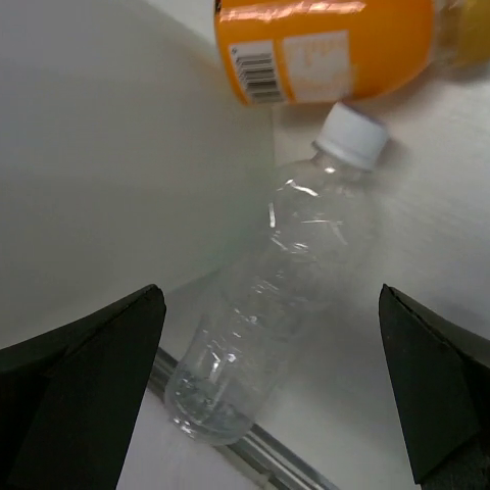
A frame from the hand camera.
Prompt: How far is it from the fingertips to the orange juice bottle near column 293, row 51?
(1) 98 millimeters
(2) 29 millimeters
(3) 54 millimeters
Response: (1)

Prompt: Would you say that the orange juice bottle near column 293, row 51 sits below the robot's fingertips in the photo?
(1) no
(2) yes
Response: (1)

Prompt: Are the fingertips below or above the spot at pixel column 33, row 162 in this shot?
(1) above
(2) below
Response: (2)

